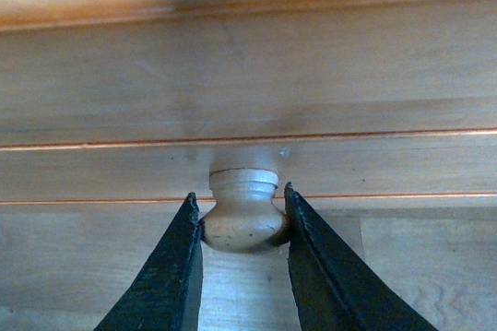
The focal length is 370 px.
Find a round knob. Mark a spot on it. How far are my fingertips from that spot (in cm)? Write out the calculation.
Where the fingertips would meet: pixel (233, 203), depth ≈ 10.0 cm
Round knob: pixel (243, 223), depth ≈ 8.9 cm
Ahead = object depth − fingertip depth = 8.9 − 10.0 = -1.1 cm
Right of the fingertips ≈ 0.2 cm
Down from the fingertips ≈ 0.2 cm
Straight-line distance = √(ahead² + right² + down²) = √((-1.1)² + 0.2² + 0.2²) = 1.1 cm
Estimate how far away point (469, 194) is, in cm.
11.1
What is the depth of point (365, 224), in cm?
41.0
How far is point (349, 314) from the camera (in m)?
0.063
